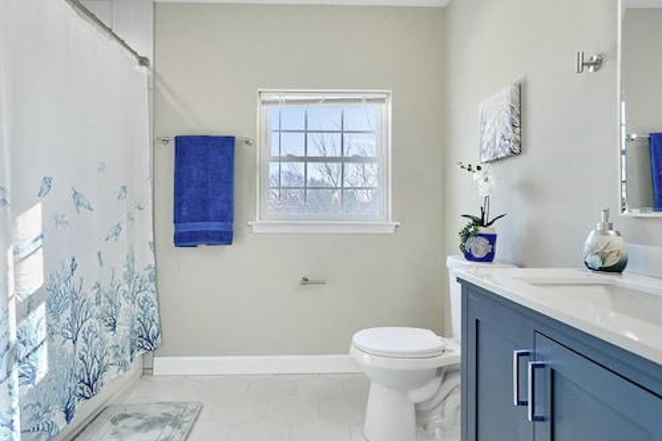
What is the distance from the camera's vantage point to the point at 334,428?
6.02ft

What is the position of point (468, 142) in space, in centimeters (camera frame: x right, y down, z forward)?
(74, -42, 213)

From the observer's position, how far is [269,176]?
250cm

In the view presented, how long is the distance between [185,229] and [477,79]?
182 centimetres

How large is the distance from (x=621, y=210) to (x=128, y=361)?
2.20m

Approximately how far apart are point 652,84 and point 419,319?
178 cm

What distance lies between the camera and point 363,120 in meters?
2.54

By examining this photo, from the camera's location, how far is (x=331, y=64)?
2.45 meters

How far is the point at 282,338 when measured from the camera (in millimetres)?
2465

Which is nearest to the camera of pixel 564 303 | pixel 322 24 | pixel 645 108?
pixel 564 303

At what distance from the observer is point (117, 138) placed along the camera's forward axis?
194 centimetres

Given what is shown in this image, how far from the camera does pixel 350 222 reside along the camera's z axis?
2448mm

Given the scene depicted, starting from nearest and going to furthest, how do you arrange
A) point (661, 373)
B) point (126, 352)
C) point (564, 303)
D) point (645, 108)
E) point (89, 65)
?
1. point (661, 373)
2. point (564, 303)
3. point (645, 108)
4. point (89, 65)
5. point (126, 352)

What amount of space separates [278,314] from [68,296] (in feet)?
3.95

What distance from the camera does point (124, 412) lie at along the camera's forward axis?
1.95 metres

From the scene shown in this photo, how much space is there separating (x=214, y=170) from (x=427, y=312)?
1.58m

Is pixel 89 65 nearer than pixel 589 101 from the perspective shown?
No

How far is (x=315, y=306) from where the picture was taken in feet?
8.10

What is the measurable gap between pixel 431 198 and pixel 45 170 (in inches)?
78.7

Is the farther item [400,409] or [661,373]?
[400,409]

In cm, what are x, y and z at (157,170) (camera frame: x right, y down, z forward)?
(-108, -31, 241)

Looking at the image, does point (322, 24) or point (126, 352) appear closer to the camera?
point (126, 352)

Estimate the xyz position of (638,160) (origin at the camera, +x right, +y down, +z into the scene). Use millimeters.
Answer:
(805, -159, 1053)
